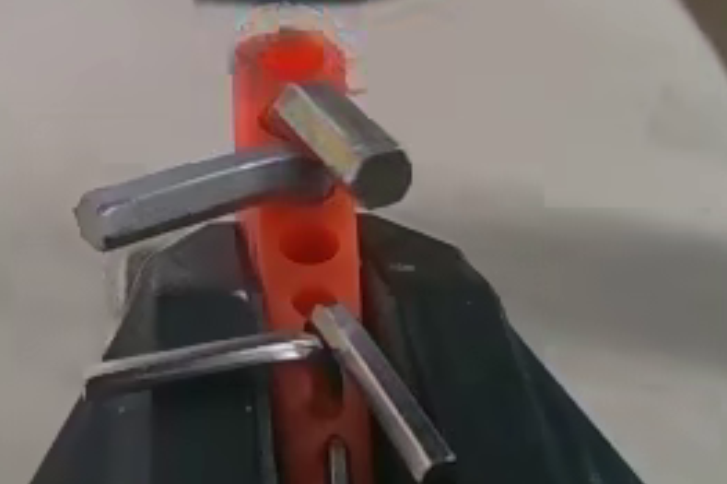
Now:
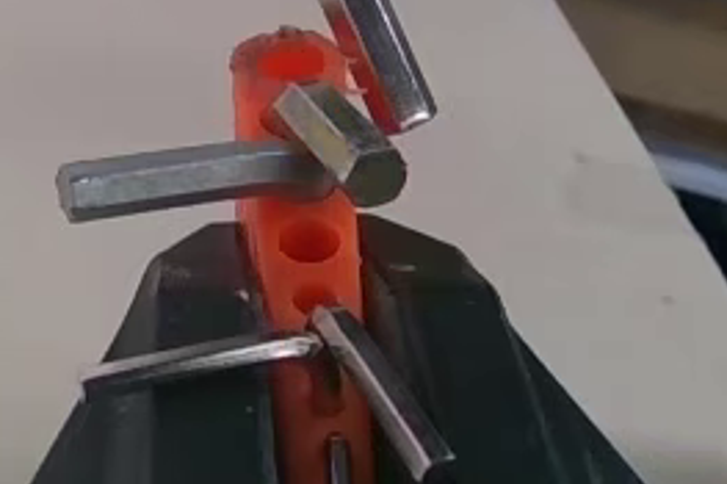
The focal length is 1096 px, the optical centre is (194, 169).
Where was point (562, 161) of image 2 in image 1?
[648, 96]
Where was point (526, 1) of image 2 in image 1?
out of view
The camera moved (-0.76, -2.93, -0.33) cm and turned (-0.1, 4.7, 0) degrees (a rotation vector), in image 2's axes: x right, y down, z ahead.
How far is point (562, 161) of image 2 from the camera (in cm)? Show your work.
Match in image 1: (648, 96)
Lens distortion: small
Corrected for the turn = (648, 96) rotated by (0.1, -4.7, 0) degrees = (546, 96)
Shift in y = 96 - 161 = -65 px
Pixels from centre = 96 - 169 = -73 px
Depth = (focal length * move down - pixels from centre * move ahead) / shift = (1096 * (-2.93) - (-73) * (-0.33)) / (-65) = (-3211.28 - 24.09) / (-65) = -3235.37 / (-65) = 49.8 cm
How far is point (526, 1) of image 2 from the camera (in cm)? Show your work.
Match in image 1: out of view, so can't triangulate
Depth ~ 66.8 cm
